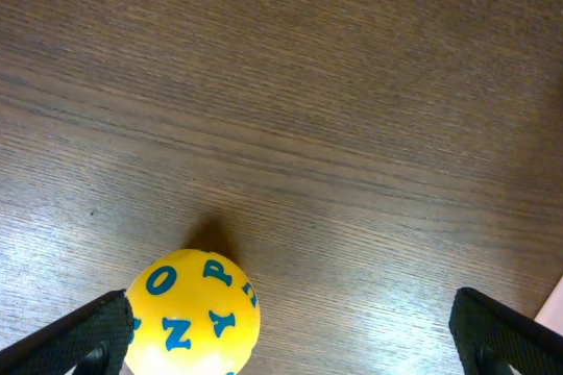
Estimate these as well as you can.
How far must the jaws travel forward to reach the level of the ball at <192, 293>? Roughly 3.7cm
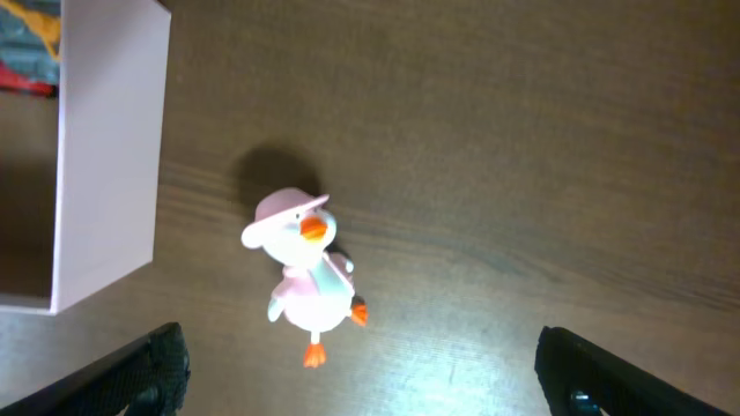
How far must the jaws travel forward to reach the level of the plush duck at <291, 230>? Roughly 14.8cm
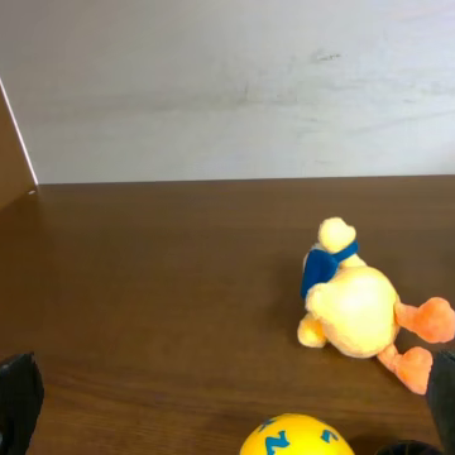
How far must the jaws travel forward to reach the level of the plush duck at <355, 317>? Roughly 16.2cm
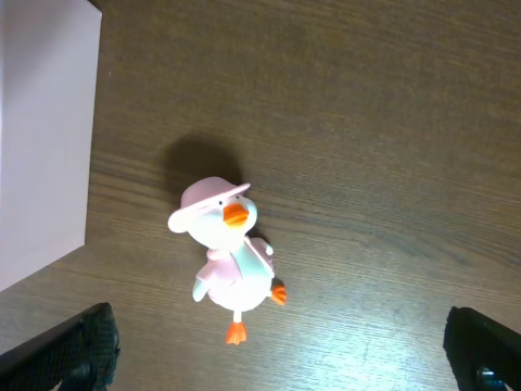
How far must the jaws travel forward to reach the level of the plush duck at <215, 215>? Roughly 14.8cm
